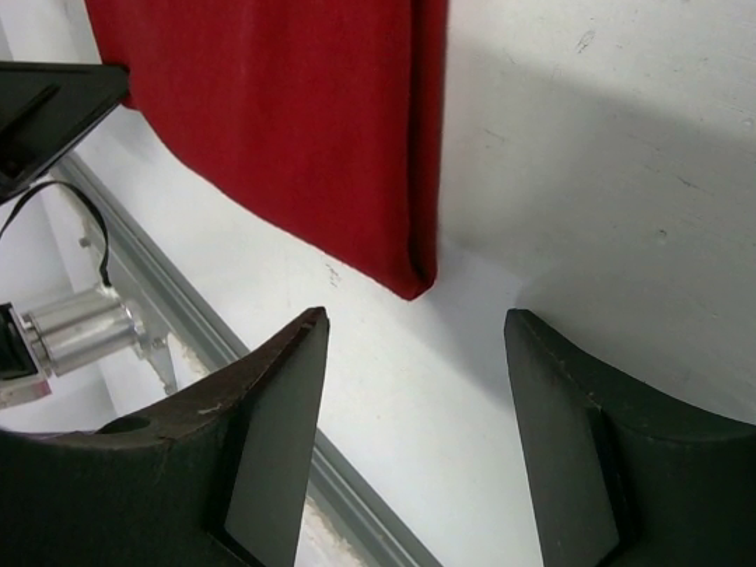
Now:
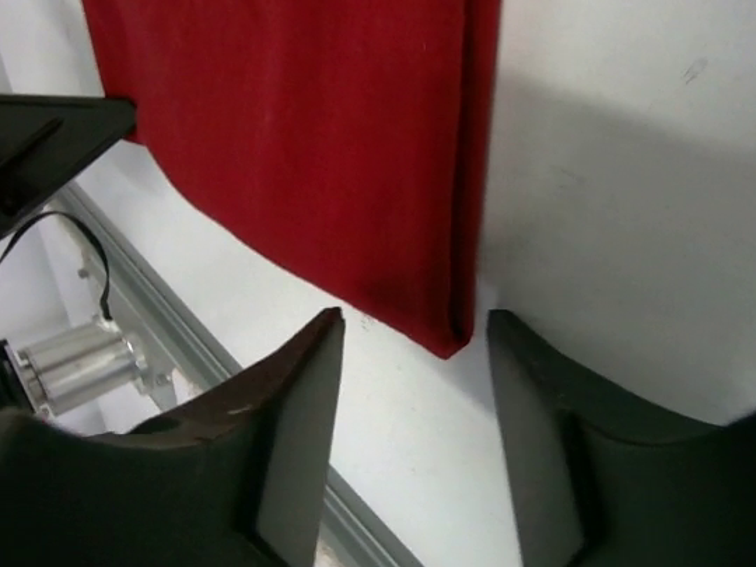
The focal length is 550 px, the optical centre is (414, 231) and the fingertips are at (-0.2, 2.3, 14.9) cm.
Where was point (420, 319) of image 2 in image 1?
[384, 260]
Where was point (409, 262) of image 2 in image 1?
[370, 205]
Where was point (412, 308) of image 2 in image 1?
[376, 250]
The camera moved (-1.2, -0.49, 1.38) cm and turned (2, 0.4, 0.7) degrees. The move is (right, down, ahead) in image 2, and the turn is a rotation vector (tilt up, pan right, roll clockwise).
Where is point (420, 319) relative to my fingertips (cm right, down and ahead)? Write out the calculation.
Same point in image 1: (384, 260)
Lens distortion: small
With the camera's turn undone = (384, 260) rotated by (-2, -0.4, -0.7) degrees = (381, 280)
Shift in x = 381 - 420 = -39 px
Pixels from centre = 381 - 414 = -33 px
Depth = (focal length * move right - pixels from centre * move ahead) / shift = (550 * (-1.2) - (-33) * 1.38) / (-39) = (-660 - (-45.54)) / (-39) = -614.46 / (-39) = 15.8 cm
Right of the camera = (x - centre x) * depth / focal length = (420 - 414) * 15.8 / 550 = 0.2 cm
Down from the camera = (y - centre y) * depth / focal length = (319 - 231) * 15.8 / 550 = 2.5 cm
From the fingertips = (right, down, depth) - fingertips = (0.2, 2.5, 15.8) - (-0.2, 2.3, 14.9) = (0.4, 0.2, 0.9) cm
Between the fingers? yes
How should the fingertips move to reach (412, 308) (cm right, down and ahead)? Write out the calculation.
Same point in image 1: (376, 250)
Lens distortion: small
With the camera's turn undone = (376, 250) rotated by (-2, -0.4, -0.7) degrees = (372, 270)
Shift in x = 372 - 412 = -40 px
Pixels from centre = 372 - 414 = -42 px
Depth = (focal length * move right - pixels from centre * move ahead) / shift = (550 * (-1.2) - (-42) * 1.38) / (-40) = (-660 - (-57.96)) / (-40) = -602.04 / (-40) = 15.1 cm
Right of the camera = (x - centre x) * depth / focal length = (412 - 414) * 15.1 / 550 = -0.1 cm
Down from the camera = (y - centre y) * depth / focal length = (308 - 231) * 15.1 / 550 = 2.1 cm
From the fingertips = (right, down, depth) - fingertips = (-0.1, 2.1, 15.1) - (-0.2, 2.3, 14.9) = (0.1, -0.2, 0.2) cm
Between the fingers? yes
